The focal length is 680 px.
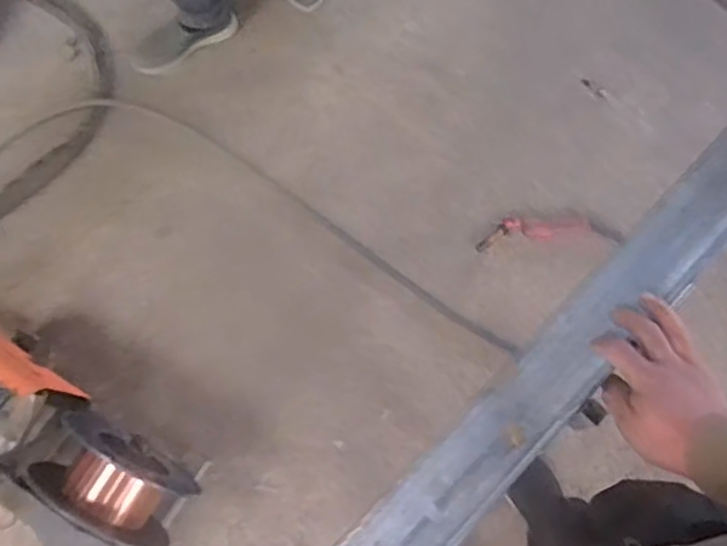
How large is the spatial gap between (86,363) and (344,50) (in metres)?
0.98

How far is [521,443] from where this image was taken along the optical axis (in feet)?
2.17

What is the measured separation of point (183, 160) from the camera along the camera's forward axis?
1642mm

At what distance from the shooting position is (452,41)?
1727 millimetres

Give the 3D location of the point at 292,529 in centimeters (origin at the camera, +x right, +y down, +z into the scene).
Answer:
(-14.6, 52.6, 139.9)

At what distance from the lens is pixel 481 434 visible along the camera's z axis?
26.37 inches

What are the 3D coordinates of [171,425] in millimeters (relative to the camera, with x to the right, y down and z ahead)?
(-408, 323, 1447)

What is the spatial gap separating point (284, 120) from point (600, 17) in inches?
31.83

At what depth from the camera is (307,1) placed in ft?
5.78

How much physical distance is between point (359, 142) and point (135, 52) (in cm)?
61.0

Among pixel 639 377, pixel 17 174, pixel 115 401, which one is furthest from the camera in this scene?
pixel 17 174

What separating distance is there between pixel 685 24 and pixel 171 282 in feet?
4.36

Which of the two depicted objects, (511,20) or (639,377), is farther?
(511,20)

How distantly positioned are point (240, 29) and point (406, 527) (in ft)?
4.70

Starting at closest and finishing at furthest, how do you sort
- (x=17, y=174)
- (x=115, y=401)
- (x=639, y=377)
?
(x=639, y=377)
(x=115, y=401)
(x=17, y=174)

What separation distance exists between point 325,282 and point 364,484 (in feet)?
1.44

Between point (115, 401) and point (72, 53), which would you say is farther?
point (72, 53)

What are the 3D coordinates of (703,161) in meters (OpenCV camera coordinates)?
(0.371, -0.121, 0.742)

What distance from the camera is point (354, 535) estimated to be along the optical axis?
649 millimetres

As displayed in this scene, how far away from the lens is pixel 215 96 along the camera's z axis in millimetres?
1689

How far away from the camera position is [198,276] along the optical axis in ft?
4.96

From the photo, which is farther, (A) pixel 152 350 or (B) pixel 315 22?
(B) pixel 315 22

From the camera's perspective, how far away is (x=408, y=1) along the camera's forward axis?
5.715ft
